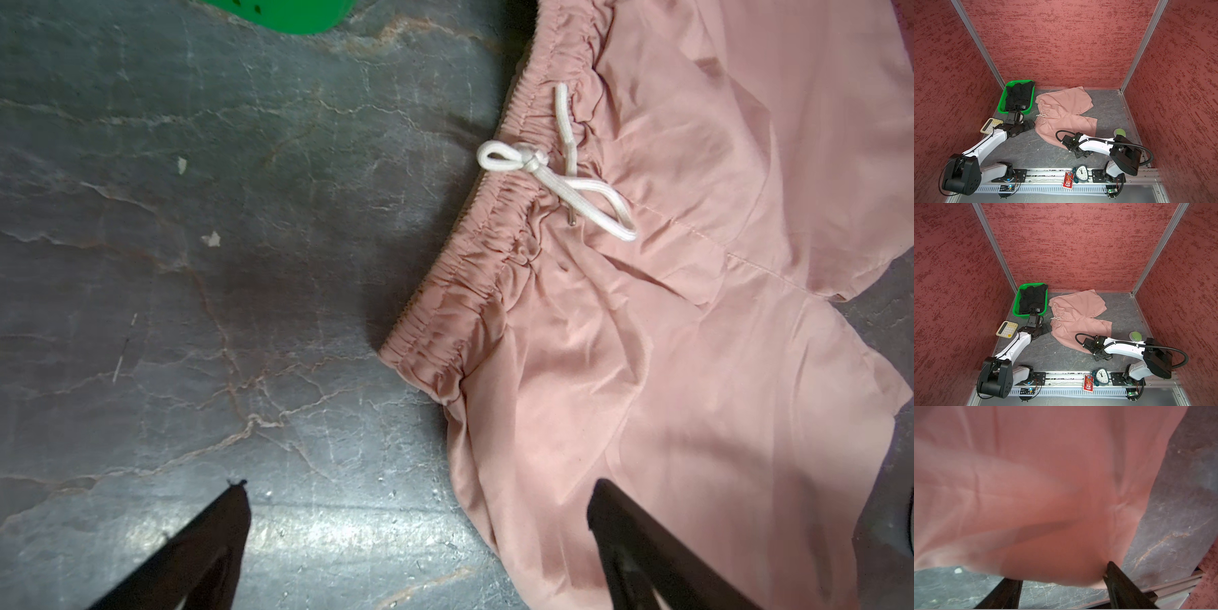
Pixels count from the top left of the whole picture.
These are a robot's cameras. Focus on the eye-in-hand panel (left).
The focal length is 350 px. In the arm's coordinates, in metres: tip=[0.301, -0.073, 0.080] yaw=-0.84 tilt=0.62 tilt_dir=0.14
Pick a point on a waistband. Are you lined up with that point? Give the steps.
Waistband: at (469, 276)
Going straight down, the gripper lands at: (359, 426)
Gap right in the image ≈ 0.045 m
Gap up in the image ≈ 0.065 m
Image right, in the arm's axes = (cos(yaw), sin(yaw)) = (cos(-0.84), sin(-0.84)) = (0.667, -0.745)
Image up, in the arm's axes = (-sin(yaw), cos(yaw)) = (0.745, 0.667)
Move = gap right * image right + gap up * image up = 0.045 * (0.667, -0.745) + 0.065 * (0.745, 0.667) = (0.078, 0.010) m
Target = tip + move = (0.301, -0.073) + (0.078, 0.010) = (0.379, -0.063) m
Distance to move = sqrt(0.078^2 + 0.010^2) = 0.079 m
Lined up (within 0.02 m)? 0.079 >= 0.02, so no
